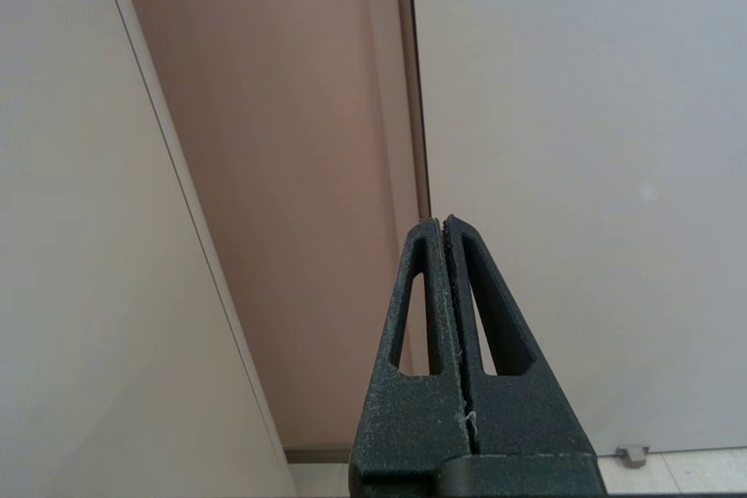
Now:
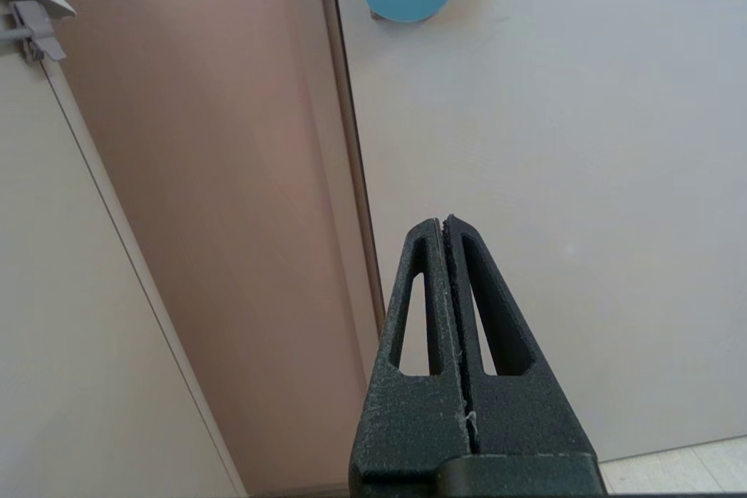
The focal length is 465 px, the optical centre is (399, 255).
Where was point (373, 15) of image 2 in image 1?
out of view
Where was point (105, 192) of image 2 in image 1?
[153, 89]
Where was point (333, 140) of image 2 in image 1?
[391, 53]
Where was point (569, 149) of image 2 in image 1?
[657, 73]
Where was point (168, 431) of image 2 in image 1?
[199, 348]
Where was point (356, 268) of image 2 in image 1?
[406, 202]
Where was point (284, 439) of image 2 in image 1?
[319, 390]
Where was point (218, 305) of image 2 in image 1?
[261, 237]
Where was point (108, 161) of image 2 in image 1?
[161, 72]
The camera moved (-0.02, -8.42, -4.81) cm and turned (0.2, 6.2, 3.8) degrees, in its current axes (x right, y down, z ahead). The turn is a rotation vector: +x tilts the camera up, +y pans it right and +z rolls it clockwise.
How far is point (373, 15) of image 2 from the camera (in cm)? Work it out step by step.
In image 1: out of view, so can't triangulate
Estimated depth ~ 50.3 cm
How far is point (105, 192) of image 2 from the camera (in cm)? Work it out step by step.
In image 1: (153, 89)
Lens distortion: small
Without the rotation = (153, 89) rotated by (-0.2, -6.2, -3.8) degrees = (73, 99)
Parallax in y = 99 - 192 = -93 px
Pixels from centre = 99 - 255 = -156 px
Depth = (focal length * move down - pixels from centre * move ahead) / parallax = (465 * (-8.42) - (-156) * (-4.81)) / (-93) = (-3915.3 - 750.36) / (-93) = -4665.66 / (-93) = 50.2 cm
